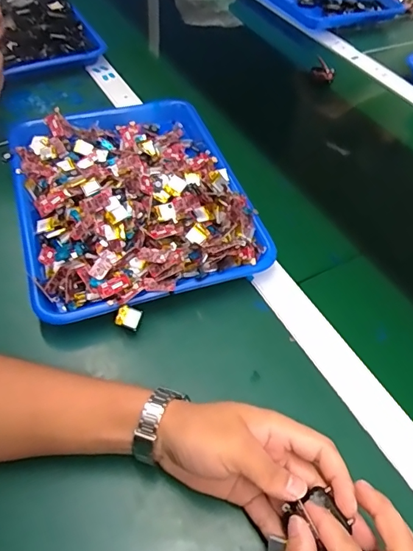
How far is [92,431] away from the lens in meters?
0.344

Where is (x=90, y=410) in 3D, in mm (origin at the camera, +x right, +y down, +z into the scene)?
(-84, 98, 344)

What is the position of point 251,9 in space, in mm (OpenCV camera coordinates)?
(104, -613, 1062)

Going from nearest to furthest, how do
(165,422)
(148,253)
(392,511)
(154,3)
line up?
(392,511) → (165,422) → (148,253) → (154,3)

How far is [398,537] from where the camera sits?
278mm

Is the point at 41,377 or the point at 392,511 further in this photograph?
the point at 41,377

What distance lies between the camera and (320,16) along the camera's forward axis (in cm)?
87.4

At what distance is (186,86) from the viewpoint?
161.2cm

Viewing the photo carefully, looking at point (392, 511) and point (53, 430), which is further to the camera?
point (53, 430)

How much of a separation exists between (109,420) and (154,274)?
152 mm

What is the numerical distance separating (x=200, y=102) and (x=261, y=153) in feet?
0.930

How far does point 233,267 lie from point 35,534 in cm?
27.6

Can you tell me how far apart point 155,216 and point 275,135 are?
4.057 ft

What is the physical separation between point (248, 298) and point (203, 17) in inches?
41.66

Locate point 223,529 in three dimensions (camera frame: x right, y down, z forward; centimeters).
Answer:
(1.3, 18.7, 34.6)

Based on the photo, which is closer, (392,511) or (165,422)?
(392,511)

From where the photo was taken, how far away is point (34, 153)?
59.4cm

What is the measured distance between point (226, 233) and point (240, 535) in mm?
272

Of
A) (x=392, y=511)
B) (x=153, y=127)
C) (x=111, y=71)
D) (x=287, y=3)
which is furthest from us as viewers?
(x=287, y=3)

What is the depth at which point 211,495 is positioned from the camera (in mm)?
347

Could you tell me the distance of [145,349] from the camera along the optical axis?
44.8cm

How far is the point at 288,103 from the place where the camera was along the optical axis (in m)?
1.518

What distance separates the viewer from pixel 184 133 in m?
0.647
